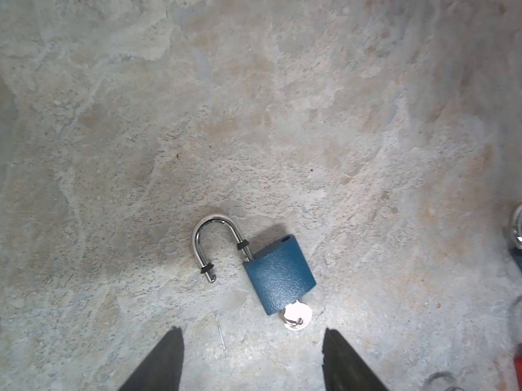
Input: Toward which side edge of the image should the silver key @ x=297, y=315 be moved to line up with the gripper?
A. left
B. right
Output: A.
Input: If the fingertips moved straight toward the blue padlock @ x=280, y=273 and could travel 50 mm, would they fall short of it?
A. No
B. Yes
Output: B.
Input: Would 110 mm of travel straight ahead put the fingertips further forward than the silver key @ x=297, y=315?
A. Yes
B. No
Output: A.
